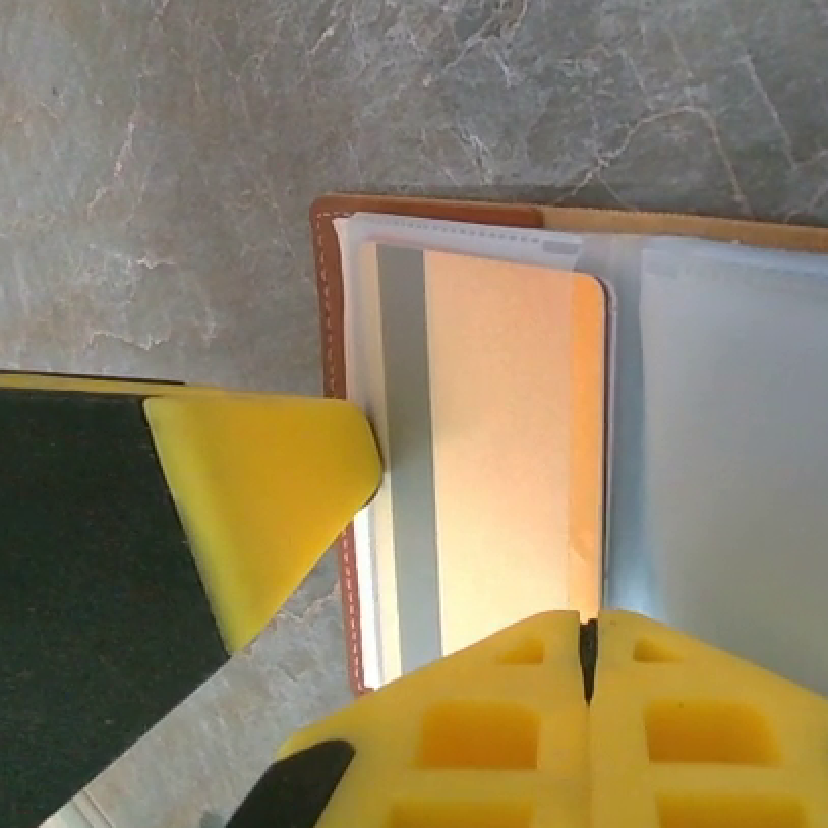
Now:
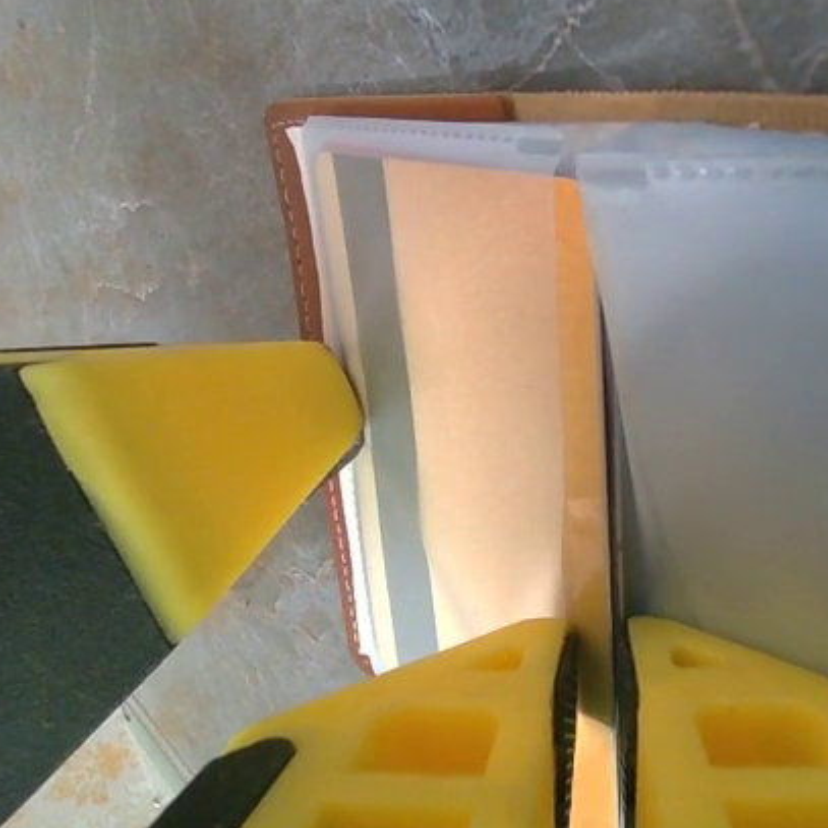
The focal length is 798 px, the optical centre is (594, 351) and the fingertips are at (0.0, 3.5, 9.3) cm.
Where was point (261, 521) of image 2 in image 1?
[306, 549]
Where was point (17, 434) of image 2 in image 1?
[129, 456]
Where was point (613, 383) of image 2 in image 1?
[615, 434]
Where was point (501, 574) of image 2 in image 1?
[507, 595]
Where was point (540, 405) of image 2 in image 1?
[557, 455]
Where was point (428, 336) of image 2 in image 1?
[458, 397]
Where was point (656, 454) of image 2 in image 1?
[654, 495]
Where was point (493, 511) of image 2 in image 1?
[507, 544]
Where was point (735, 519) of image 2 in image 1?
[716, 546]
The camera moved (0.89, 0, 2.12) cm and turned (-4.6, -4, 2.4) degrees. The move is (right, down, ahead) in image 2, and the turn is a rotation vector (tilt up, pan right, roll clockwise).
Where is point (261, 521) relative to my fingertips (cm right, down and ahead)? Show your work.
Same point in image 1: (306, 549)
Lens distortion: small
Corrected for the turn = (306, 549) rotated by (4.6, 4, -2.4) degrees = (379, 489)
Shift in x = 379 - 261 = 118 px
Pixels from centre = 379 - 594 = -215 px
Depth = (focal length * move right - pixels from centre * move ahead) / shift = (798 * 0.89 - (-215) * 2.12) / 118 = (710.22 - (-455.8)) / 118 = 1166.02 / 118 = 9.9 cm
Right of the camera = (x - centre x) * depth / focal length = (261 - 594) * 9.9 / 798 = -4.1 cm
Down from the camera = (y - centre y) * depth / focal length = (521 - 351) * 9.9 / 798 = 2.1 cm
Offset = (right, down, depth) - fingertips = (-4.1, 2.1, 9.9) - (0.0, 3.5, 9.3) = (-4.1, -1.4, 0.6) cm
Between the fingers? maybe
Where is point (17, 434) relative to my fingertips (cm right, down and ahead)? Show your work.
Same point in image 1: (129, 456)
Lens distortion: small
Corrected for the turn = (129, 456) rotated by (4.6, 4, -2.4) degrees = (207, 406)
Shift in x = 207 - 17 = 190 px
Pixels from centre = 207 - 594 = -387 px
Depth = (focal length * move right - pixels from centre * move ahead) / shift = (798 * 0.89 - (-387) * 2.12) / 190 = (710.22 - (-820.44)) / 190 = 1530.66 / 190 = 8.1 cm
Right of the camera = (x - centre x) * depth / focal length = (17 - 594) * 8.1 / 798 = -5.9 cm
Down from the camera = (y - centre y) * depth / focal length = (434 - 351) * 8.1 / 798 = 0.8 cm
Offset = (right, down, depth) - fingertips = (-5.9, 0.8, 8.1) - (0.0, 3.5, 9.3) = (-5.9, -2.7, -1.2) cm
Between the fingers? no
